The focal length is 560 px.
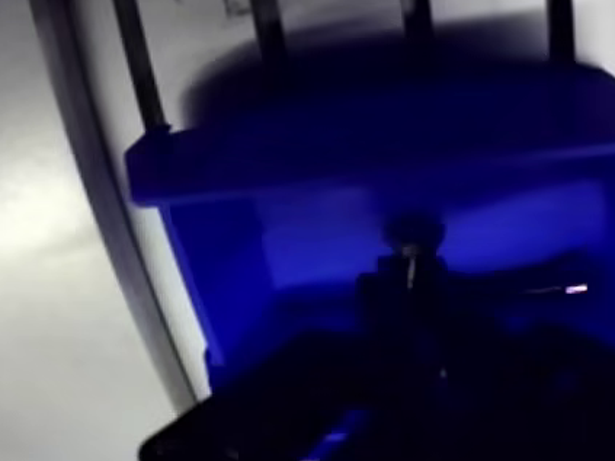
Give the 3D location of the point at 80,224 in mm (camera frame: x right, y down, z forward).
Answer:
(-92, -2, 213)

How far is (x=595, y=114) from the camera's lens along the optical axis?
5.07 inches

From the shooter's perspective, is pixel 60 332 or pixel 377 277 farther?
pixel 60 332

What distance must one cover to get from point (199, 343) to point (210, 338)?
52 millimetres

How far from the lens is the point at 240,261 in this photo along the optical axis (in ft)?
0.687

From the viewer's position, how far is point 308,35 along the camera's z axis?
0.179m

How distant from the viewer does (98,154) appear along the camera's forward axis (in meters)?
0.208

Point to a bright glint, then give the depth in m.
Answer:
(570,290), 0.203 m

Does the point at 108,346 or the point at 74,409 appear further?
the point at 74,409

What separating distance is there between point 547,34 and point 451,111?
0.059 meters

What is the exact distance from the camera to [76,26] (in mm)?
186

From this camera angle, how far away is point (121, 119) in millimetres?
202

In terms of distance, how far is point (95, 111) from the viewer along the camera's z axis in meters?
0.202

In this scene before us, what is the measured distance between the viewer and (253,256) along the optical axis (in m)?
0.216

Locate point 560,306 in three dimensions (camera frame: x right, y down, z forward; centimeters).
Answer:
(10.0, 3.0, 20.3)

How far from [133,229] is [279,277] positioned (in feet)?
0.213

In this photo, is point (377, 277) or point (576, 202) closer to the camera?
point (377, 277)

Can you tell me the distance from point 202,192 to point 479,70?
0.348 ft
